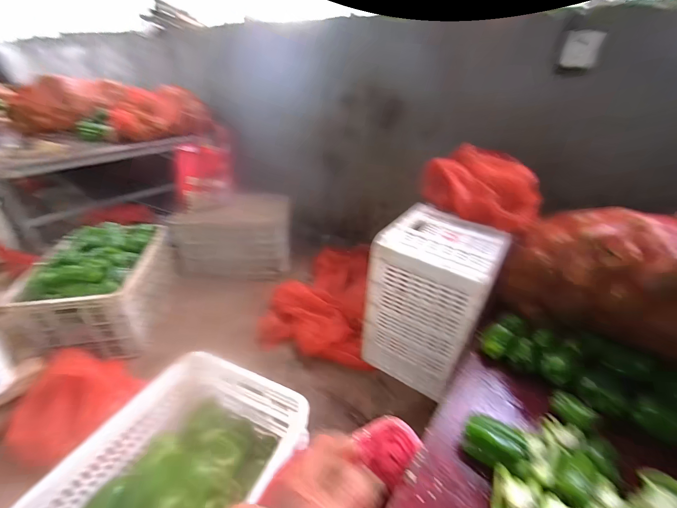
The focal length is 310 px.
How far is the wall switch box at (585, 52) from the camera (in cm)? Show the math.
Edges: (558, 65), (606, 33)
Real size ≈ 16.8 cm
Apparent size = √((606 − 558)² + (65 − 33)²) = 58 px
Distance = focal length × real size / apparent size = 310 × 16.8 / 58 = 89.8 cm
